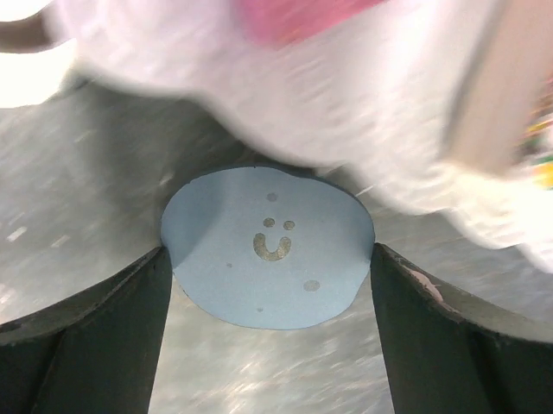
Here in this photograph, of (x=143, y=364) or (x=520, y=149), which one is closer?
(x=143, y=364)

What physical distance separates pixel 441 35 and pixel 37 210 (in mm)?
156

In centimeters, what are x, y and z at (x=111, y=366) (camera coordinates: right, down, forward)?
(-4.0, 3.9, 8.9)

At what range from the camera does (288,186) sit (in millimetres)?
135

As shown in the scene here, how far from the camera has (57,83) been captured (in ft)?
0.35

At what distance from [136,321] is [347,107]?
96mm

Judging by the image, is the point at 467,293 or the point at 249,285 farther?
the point at 249,285

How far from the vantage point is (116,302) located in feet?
0.30

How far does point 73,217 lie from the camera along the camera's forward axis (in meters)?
0.13

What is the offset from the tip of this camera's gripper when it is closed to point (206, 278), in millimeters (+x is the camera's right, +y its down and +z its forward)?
(-26, 10, 2)

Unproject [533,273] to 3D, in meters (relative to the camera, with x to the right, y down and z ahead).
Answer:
(0.158, 0.041, 0.227)

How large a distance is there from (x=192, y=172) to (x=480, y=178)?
0.385ft

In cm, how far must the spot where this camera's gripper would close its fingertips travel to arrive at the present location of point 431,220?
8.6

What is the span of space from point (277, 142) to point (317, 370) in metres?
0.15

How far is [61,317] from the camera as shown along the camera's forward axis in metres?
0.08

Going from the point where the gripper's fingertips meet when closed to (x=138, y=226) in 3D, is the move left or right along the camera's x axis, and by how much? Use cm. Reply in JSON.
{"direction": "left", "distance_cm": 5.0}

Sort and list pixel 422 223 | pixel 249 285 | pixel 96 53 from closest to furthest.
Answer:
pixel 96 53 → pixel 249 285 → pixel 422 223

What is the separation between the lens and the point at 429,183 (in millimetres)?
149

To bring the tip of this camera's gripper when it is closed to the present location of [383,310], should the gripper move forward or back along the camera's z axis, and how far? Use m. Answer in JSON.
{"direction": "back", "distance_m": 0.022}

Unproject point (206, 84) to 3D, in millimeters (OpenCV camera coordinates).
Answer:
(-20, -35, 106)

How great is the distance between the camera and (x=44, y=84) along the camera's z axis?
10.6 centimetres

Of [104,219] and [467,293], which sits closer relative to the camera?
[467,293]

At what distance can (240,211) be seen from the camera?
0.14m

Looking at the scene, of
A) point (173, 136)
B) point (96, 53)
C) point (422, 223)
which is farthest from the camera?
point (422, 223)

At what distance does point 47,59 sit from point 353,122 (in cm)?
9.6

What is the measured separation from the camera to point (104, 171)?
12.9 cm
